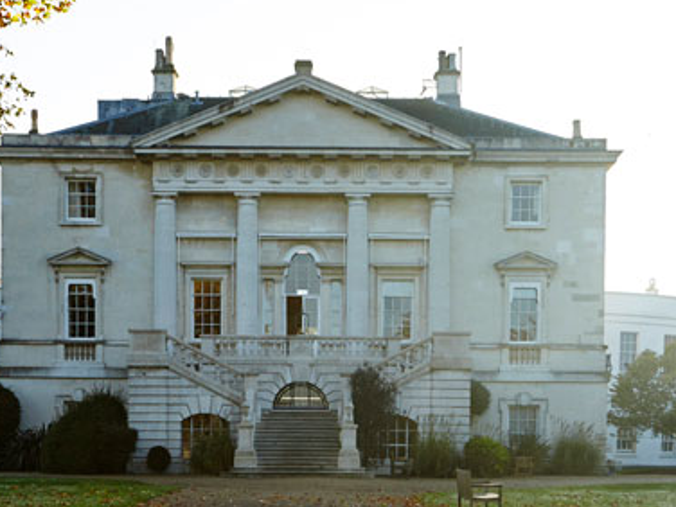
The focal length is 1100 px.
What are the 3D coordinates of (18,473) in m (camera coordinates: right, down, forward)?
(-8.45, 5.83, 28.66)

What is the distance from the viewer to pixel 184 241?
112ft

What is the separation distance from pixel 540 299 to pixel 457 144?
5.64 metres

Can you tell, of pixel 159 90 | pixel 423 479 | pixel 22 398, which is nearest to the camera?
pixel 423 479

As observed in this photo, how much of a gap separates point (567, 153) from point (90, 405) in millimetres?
16557

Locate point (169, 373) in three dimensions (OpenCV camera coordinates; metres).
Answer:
(-4.61, 3.28, 29.99)

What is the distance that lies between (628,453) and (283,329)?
56.4ft

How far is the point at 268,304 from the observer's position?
34.5 meters

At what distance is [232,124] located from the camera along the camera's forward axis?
111ft

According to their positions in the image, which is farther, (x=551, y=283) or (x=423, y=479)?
(x=551, y=283)

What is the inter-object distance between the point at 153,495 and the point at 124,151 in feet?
49.0

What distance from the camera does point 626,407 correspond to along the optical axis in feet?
120

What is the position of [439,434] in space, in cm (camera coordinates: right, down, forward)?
(270, 484, 2974)

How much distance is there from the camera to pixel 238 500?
20.9 meters

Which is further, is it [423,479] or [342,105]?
[342,105]

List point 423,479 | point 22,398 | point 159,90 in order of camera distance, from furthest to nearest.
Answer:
1. point 159,90
2. point 22,398
3. point 423,479

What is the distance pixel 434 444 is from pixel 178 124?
12.3 metres

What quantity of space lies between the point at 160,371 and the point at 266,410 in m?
3.10

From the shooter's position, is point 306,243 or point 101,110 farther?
point 101,110

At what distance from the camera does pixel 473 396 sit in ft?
109

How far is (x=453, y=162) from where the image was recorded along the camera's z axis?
34487mm

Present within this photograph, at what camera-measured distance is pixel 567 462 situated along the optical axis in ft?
104

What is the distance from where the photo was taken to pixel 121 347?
33.9 meters
